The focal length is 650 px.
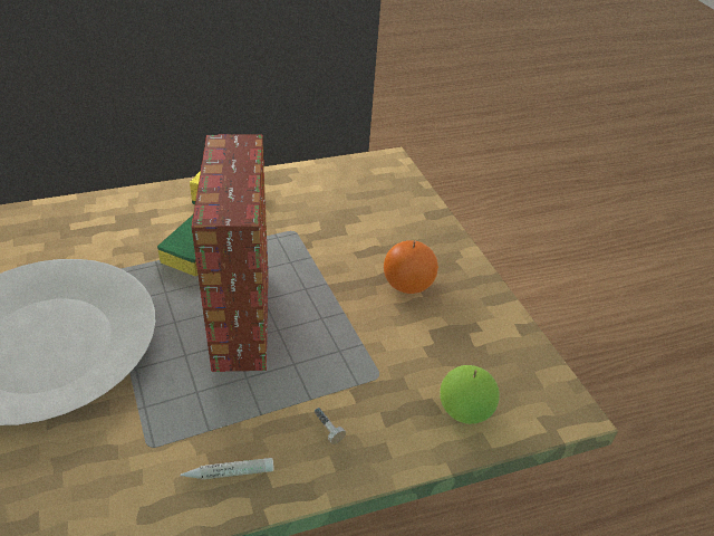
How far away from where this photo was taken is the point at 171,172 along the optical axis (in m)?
1.20

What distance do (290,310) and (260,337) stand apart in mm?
116

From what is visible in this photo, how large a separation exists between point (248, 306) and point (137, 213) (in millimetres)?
370

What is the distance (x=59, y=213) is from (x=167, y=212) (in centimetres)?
15.8

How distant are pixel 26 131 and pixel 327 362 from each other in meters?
0.69

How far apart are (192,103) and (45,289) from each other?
1.541ft

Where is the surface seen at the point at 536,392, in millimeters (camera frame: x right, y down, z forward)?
(200, 140, 741)

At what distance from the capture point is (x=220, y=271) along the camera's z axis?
633 millimetres

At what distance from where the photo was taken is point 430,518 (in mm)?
1297

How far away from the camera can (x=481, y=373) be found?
684mm

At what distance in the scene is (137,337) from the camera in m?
0.74

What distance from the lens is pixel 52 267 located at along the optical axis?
0.82 meters

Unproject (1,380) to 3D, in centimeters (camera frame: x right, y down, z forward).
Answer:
(-39.3, 12.4, 69.8)

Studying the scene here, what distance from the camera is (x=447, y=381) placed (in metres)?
0.69

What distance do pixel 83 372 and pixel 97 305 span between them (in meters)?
0.11

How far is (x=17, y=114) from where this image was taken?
1.04 m

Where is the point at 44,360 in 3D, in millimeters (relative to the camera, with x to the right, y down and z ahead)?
(-357, 105, 723)

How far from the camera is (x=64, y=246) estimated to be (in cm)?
88.1
